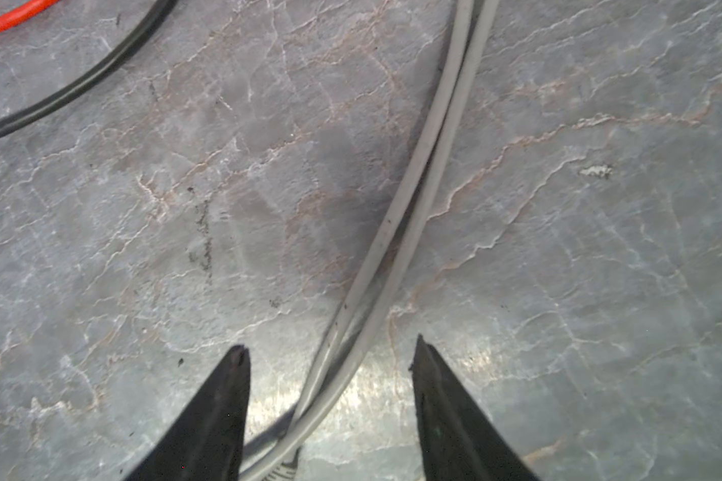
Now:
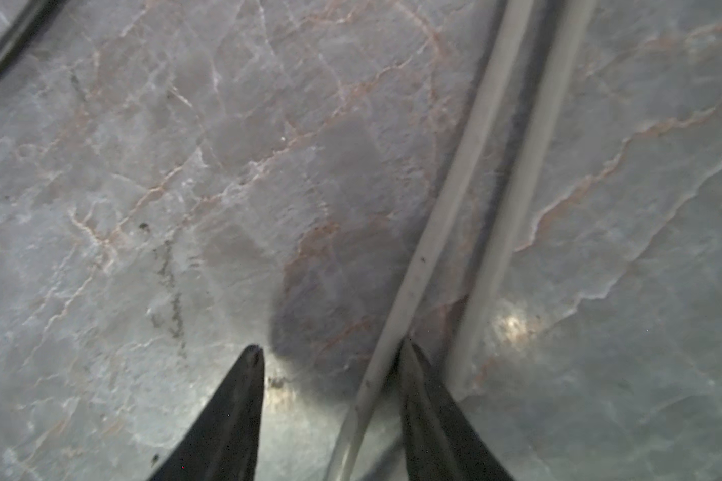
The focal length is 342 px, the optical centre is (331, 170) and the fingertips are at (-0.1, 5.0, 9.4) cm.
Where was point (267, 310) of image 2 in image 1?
[273, 251]
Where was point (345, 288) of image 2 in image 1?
[326, 236]
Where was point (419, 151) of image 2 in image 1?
[379, 148]
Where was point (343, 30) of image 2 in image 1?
[335, 68]
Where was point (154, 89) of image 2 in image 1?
[207, 97]
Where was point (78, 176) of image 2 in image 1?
[146, 152]
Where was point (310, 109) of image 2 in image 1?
[311, 117]
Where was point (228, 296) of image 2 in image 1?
[245, 240]
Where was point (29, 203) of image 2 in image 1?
[107, 169]
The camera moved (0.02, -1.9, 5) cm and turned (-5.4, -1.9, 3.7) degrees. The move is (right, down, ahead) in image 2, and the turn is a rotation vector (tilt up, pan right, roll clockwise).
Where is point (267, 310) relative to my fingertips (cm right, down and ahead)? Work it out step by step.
In image 1: (273, 251)
Lens distortion: small
Corrected for the turn = (273, 251) rotated by (5.4, 1.9, -3.7) degrees = (290, 220)
Shift in y = 220 - 310 = -90 px
Pixels from centre = 220 - 170 = 50 px
Depth = (focal length * move down - pixels from centre * move ahead) / shift = (342 * (-1.9) - 50 * 5) / (-90) = (-649.8 - 250) / (-90) = -899.8 / (-90) = 10.0 cm
Right of the camera: about -1.9 cm
Down from the camera: about 3.9 cm
From the fingertips = (right, down, depth) - fingertips = (-1.9, 3.9, 10.0) - (-0.1, 5.0, 9.4) = (-1.8, -1.1, 0.6) cm
Between the fingers? maybe
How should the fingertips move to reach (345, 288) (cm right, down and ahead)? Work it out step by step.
In image 1: (326, 236)
Lens distortion: small
Corrected for the turn = (326, 236) rotated by (5.4, 1.9, -3.7) degrees = (341, 203)
Shift in y = 203 - 288 = -85 px
Pixels from centre = 203 - 170 = 33 px
Depth = (focal length * move down - pixels from centre * move ahead) / shift = (342 * (-1.9) - 33 * 5) / (-85) = (-649.8 - 165) / (-85) = -814.8 / (-85) = 9.6 cm
Right of the camera: about 0.4 cm
Down from the camera: about 3.1 cm
From the fingertips = (right, down, depth) - fingertips = (0.4, 3.1, 9.6) - (-0.1, 5.0, 9.4) = (0.5, -1.9, 0.2) cm
Between the fingers? maybe
